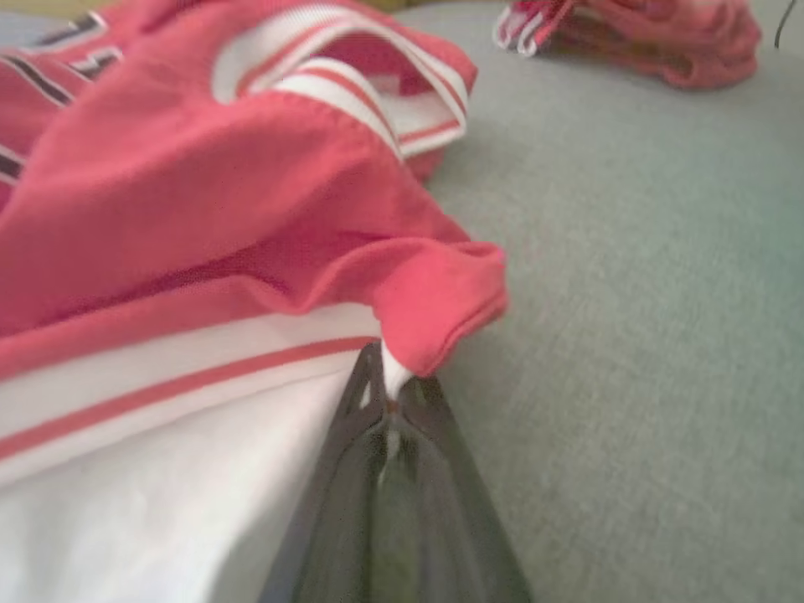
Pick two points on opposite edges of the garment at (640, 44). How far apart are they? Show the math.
Physical span: about 17.3 cm
Endpoints: (497, 44), (757, 44)
Apparent span = 757 - 497 = 260 px
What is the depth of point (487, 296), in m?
0.093
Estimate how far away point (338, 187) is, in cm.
10.2
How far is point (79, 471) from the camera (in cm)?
9.3
